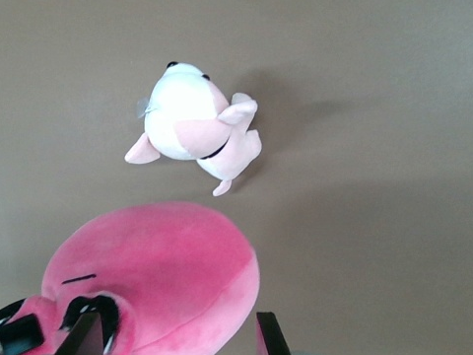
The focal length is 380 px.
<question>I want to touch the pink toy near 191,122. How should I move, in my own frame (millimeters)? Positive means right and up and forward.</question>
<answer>0, 102, 275</answer>
